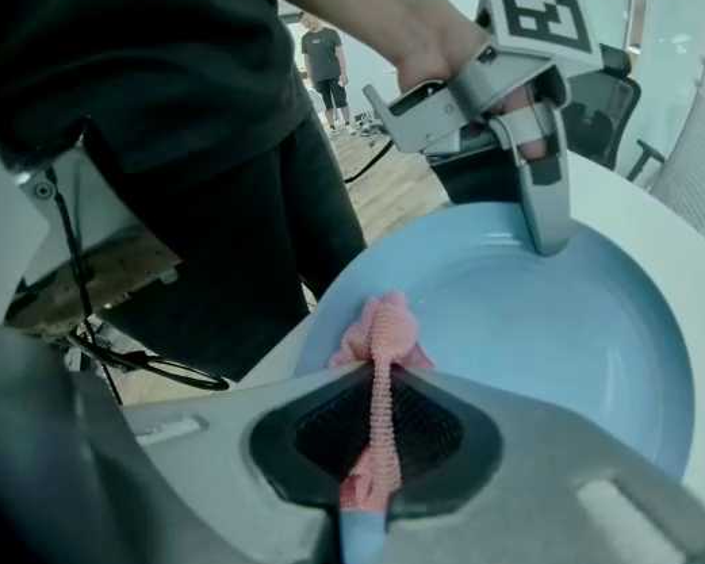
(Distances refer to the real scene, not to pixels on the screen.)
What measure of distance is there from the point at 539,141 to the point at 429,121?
0.07m

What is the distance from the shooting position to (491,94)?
0.06 m

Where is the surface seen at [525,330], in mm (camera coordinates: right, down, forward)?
(115, 37, 108)

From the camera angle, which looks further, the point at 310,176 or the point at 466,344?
the point at 310,176

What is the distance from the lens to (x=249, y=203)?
18.3cm

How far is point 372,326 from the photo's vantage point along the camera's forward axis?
0.12 meters

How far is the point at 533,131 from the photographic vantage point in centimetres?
7.1

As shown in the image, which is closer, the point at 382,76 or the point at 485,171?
the point at 485,171

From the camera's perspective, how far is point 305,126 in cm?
21.0

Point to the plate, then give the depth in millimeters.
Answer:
(559, 332), 96 millimeters

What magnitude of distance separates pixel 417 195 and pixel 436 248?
4.618ft

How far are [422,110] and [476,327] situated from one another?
15.0 cm

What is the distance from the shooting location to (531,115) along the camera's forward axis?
66mm

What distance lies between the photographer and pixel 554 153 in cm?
6.9

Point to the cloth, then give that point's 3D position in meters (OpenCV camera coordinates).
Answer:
(379, 346), at (0.014, 0.036, 0.110)

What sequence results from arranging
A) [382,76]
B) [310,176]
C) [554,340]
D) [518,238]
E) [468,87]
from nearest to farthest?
[468,87]
[554,340]
[518,238]
[310,176]
[382,76]

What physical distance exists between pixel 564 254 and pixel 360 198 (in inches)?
59.38

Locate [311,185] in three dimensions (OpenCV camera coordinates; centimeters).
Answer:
(-6.1, -13.5, 27.0)

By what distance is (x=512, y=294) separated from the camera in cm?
12.0
